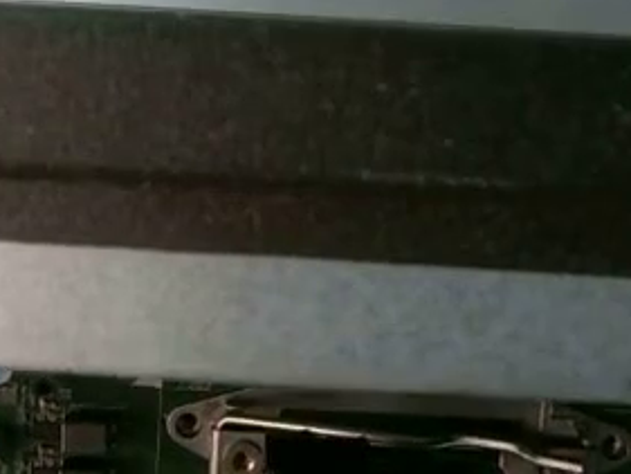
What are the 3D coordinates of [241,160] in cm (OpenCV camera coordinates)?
(-0.4, -0.4, 4.3)

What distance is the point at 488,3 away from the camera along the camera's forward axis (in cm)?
21.5

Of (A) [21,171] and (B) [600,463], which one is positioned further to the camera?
(B) [600,463]

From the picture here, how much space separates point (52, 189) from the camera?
0.144 feet

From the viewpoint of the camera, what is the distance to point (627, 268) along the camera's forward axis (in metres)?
0.046

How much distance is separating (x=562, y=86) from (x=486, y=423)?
0.548ft

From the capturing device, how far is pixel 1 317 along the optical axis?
0.045 metres

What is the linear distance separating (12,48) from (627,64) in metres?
0.030

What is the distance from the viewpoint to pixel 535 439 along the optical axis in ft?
0.660

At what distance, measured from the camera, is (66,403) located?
19.8 centimetres

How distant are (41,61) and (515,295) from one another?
2.6 cm

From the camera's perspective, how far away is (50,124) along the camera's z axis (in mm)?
42

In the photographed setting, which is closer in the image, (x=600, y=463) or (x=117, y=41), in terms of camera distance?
(x=117, y=41)

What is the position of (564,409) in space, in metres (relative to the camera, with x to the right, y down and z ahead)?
(0.054, 0.037, 0.202)

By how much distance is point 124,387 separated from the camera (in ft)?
0.651

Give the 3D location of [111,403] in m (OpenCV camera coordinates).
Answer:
(-0.045, 0.036, 0.198)

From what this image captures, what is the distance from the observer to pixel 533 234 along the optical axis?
4.6cm
